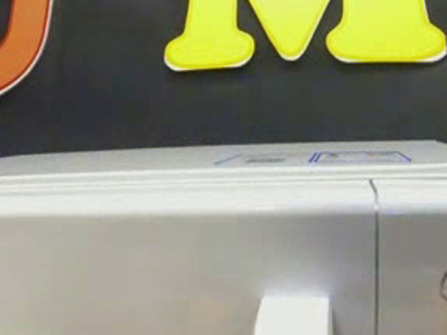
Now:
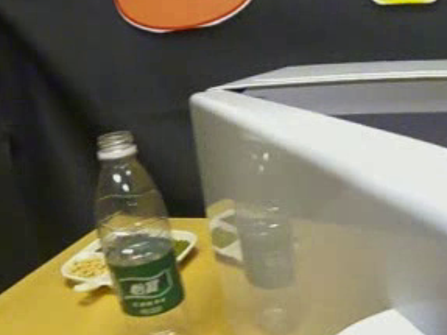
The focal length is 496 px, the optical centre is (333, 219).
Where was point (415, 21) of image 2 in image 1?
[229, 89]
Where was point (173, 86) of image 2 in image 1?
out of view
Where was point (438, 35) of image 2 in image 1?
[255, 107]
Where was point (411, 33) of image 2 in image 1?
[222, 106]
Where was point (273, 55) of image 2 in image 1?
[49, 134]
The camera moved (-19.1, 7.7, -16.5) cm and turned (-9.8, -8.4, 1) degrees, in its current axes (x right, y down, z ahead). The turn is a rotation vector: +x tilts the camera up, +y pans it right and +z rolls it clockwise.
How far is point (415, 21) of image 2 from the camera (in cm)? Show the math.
Same point in image 1: (229, 89)
Lens distortion: too large to triangulate
Estimated depth ≈ 71.3 cm
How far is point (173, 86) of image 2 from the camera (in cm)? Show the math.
Same point in image 1: out of view, so can't triangulate
Estimated depth ≈ 75.7 cm
